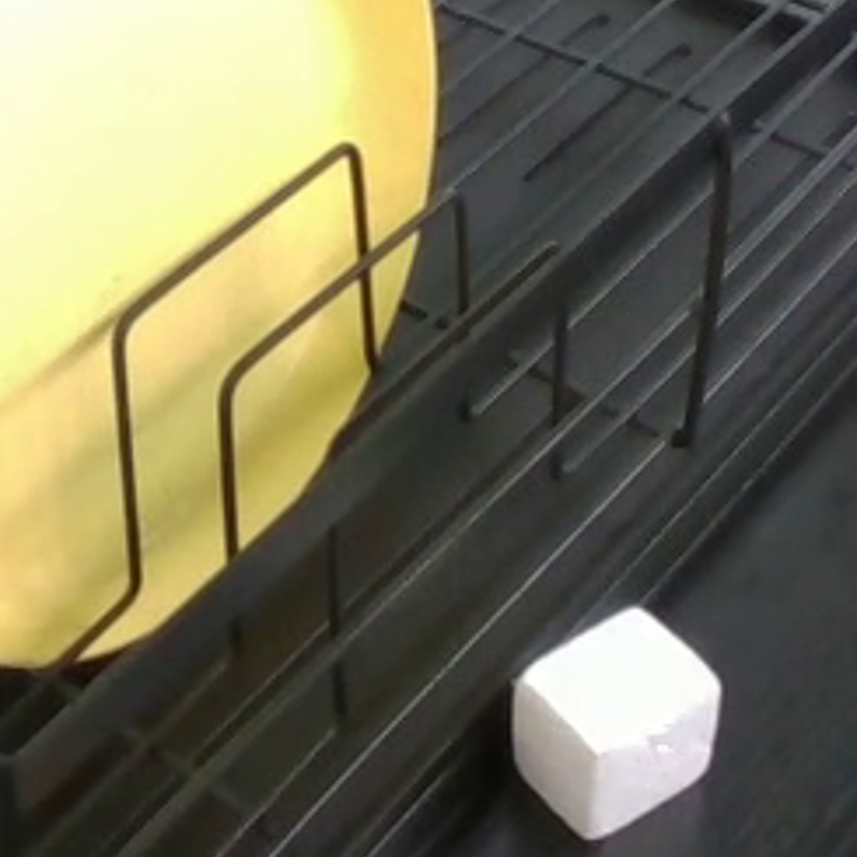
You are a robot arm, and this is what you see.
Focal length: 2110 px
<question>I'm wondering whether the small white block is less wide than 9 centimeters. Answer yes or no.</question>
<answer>yes</answer>
